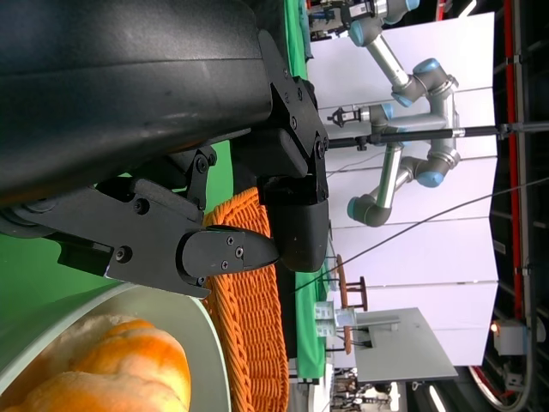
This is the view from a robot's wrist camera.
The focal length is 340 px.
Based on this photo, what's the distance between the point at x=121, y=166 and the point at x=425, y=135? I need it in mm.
That's roughly 882 mm.
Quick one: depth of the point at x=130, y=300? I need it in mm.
Roughly 163 mm from the viewpoint.
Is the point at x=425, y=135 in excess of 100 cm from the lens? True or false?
false
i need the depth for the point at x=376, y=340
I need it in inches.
57.6 in, roughly.
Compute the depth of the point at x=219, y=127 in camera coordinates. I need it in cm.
About 8.0 cm.
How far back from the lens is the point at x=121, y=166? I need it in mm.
Maybe 67 mm.
